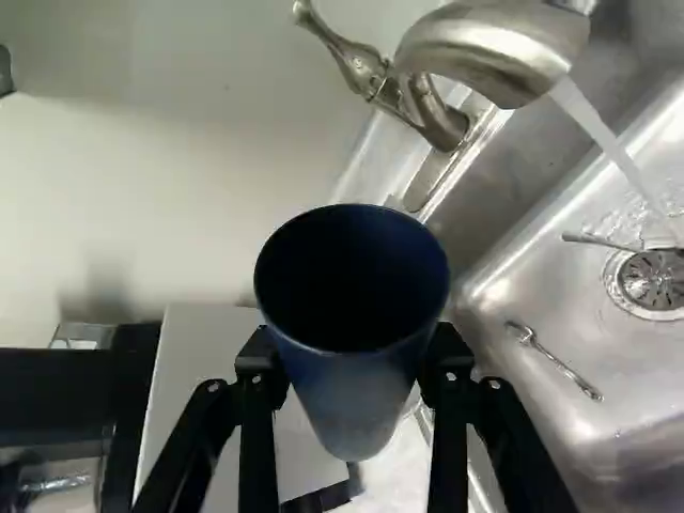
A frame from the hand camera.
Looking at this photo, would you say the spot at pixel (x=115, y=82) is nearer to the camera than the faucet at (x=497, y=48)?
no
How far does the camera sit from the spot at pixel (x=152, y=463)? (Unit: mm) Digits only.
316
I need to know: is the spot at pixel (x=288, y=410) over 200 millimeters from the camera?
yes
Pick the nearer of the spot at pixel (x=184, y=34) and the spot at pixel (x=238, y=141).
spot at pixel (x=184, y=34)
